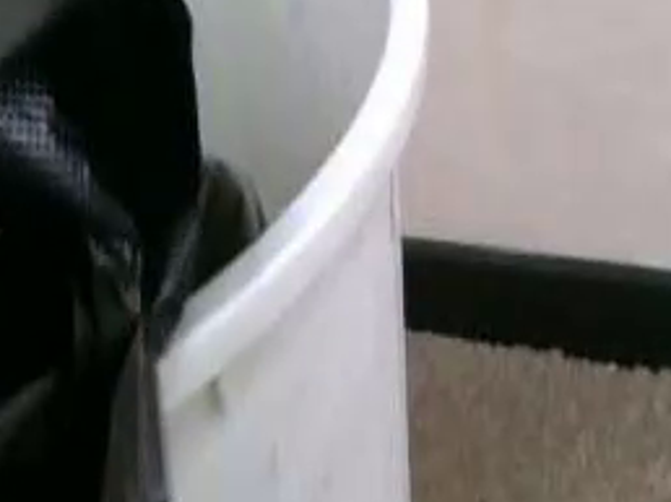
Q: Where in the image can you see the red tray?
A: not in frame
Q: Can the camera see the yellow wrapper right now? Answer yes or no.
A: no
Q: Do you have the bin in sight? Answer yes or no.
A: yes
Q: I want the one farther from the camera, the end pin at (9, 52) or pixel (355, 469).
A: end pin not found
